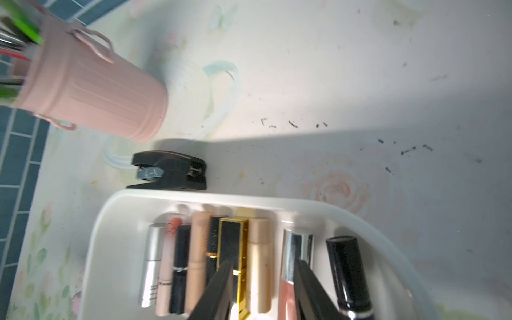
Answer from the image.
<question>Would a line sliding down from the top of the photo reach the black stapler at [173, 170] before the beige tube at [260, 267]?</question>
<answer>Yes.</answer>
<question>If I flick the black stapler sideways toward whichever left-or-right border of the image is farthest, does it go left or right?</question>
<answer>Right.</answer>
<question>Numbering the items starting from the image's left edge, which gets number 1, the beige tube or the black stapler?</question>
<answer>The black stapler.</answer>
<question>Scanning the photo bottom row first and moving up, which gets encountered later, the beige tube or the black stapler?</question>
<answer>The black stapler.</answer>
